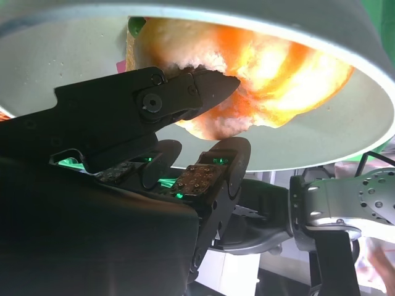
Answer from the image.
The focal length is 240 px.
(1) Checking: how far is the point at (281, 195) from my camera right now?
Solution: From the lens, the point at (281, 195) is about 27 cm away.
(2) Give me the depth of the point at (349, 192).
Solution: Measured from the camera, the point at (349, 192) is 24 cm away.
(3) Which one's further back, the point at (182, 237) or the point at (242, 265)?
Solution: Between the point at (182, 237) and the point at (242, 265), the more distant from the lens is the point at (242, 265).
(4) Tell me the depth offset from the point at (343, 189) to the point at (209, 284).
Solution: Measured from the camera, the point at (209, 284) sits behind the point at (343, 189) by 201 cm.
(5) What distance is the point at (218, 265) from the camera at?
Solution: Relative to the camera, the point at (218, 265) sits at a depth of 224 cm.
